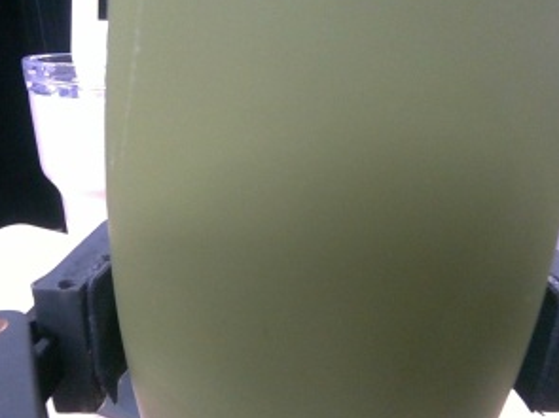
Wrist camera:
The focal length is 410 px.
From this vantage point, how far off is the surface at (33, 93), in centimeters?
21 centimeters
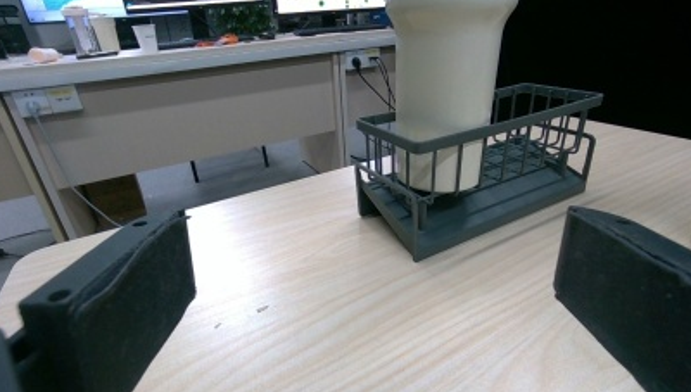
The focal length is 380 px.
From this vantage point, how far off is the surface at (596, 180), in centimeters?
43 centimeters
